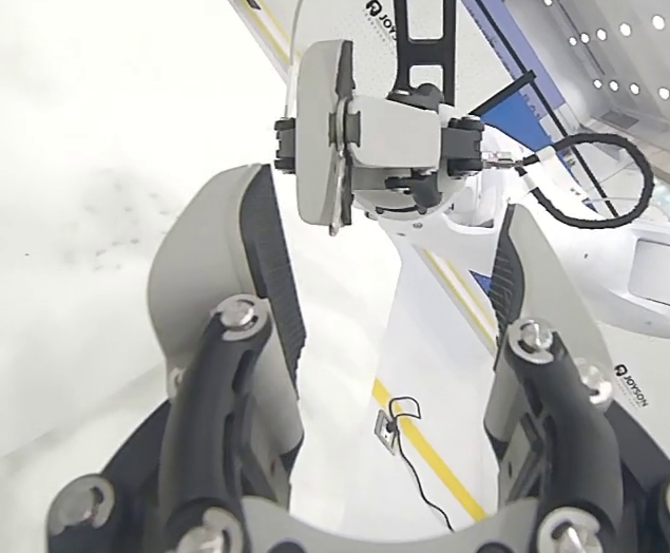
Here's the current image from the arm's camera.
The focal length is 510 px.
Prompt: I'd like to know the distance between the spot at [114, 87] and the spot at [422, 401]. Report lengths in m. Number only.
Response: 2.230

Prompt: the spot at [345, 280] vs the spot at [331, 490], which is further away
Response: spot at [345, 280]

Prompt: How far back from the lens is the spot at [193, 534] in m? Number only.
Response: 0.069

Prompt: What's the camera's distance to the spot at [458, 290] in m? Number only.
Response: 3.496

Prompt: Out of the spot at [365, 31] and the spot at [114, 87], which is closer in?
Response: spot at [114, 87]

